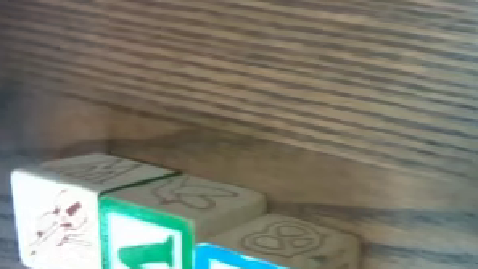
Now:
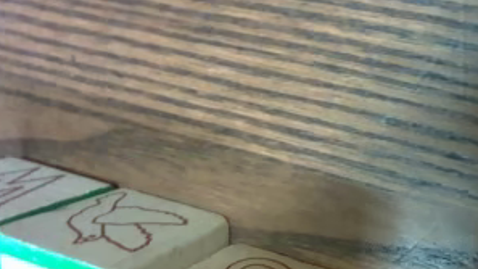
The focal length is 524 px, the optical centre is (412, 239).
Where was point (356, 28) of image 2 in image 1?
[364, 54]
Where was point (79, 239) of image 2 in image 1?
[164, 201]
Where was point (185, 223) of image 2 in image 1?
[236, 195]
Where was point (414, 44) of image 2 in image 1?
[403, 65]
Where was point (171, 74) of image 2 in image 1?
[228, 88]
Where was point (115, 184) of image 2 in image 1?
[179, 171]
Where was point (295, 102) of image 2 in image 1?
[319, 106]
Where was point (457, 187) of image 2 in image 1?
[434, 165]
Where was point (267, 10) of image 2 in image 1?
[301, 42]
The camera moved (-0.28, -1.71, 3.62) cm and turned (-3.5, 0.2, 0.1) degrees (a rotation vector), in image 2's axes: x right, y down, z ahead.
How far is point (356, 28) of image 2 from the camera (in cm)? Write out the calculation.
In image 1: (364, 54)
Lens distortion: small
Corrected for the turn = (364, 54) rotated by (3.5, -0.2, -0.1) degrees = (361, 17)
Disparity in y = 17 - 28 = -11 px
Pixels from centre = 17 - 239 = -222 px
Depth = (focal length * move down - pixels from centre * move ahead) / disparity = (524 * (-1.71) - (-222) * 3.62) / (-11) = (-896.04 - (-803.64)) / (-11) = -92.4 / (-11) = 8.4 cm
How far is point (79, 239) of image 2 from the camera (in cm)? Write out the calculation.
In image 1: (164, 201)
Lens distortion: small
Corrected for the turn = (164, 201) rotated by (3.5, -0.2, -0.1) degrees = (160, 169)
Disparity in x = 160 - 79 = 81 px
Pixels from centre = 160 - 412 = -252 px
Depth = (focal length * move right - pixels from centre * move ahead) / disparity = (524 * (-0.28) - (-252) * 3.62) / 81 = (-146.72 - (-912.24)) / 81 = 765.52 / 81 = 9.5 cm
